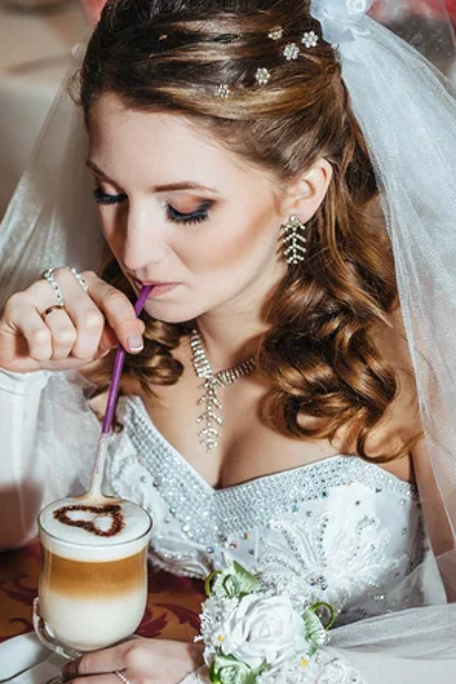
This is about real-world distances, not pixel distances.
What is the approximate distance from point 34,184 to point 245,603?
945mm

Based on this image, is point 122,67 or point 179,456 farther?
point 179,456

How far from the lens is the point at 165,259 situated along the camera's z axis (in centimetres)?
156

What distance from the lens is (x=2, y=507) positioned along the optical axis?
175cm

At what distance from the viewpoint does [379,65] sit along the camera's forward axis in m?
1.64

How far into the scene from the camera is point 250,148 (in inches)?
60.9

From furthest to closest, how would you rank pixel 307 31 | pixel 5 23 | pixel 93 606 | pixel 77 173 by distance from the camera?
pixel 5 23, pixel 77 173, pixel 307 31, pixel 93 606

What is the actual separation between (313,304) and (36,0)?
11.1 ft

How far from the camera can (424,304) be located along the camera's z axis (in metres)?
1.57

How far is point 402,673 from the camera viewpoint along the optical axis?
4.67 ft

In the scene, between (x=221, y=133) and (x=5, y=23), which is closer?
(x=221, y=133)

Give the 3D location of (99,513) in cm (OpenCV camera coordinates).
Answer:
(-15, 20, 137)

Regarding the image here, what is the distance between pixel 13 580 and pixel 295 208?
67 centimetres

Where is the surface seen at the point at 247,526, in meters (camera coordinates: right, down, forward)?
(0.03, 0.28, 1.77)

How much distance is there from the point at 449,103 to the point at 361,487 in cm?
57

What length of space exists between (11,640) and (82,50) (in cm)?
89

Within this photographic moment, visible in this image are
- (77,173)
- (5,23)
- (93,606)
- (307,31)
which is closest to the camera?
(93,606)

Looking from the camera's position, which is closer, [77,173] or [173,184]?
[173,184]

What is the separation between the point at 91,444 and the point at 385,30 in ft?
2.59

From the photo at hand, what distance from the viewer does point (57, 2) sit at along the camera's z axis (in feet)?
15.5

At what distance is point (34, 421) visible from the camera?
71.3 inches

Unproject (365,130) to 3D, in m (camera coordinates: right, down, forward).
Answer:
(0.19, -0.29, 1.62)

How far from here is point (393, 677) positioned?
1.41 meters
